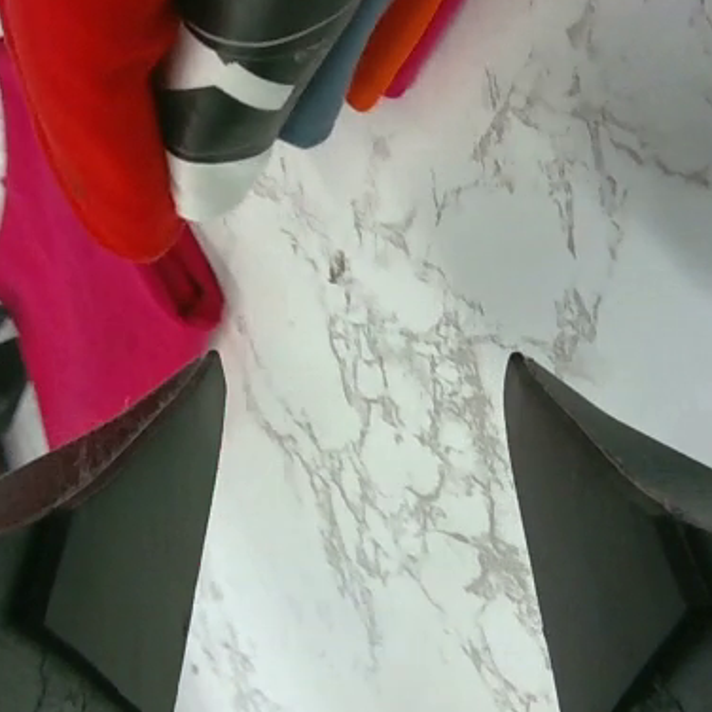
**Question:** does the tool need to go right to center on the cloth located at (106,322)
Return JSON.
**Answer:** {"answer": false}

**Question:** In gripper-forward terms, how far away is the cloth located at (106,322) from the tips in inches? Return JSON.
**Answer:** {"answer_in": 5.5}

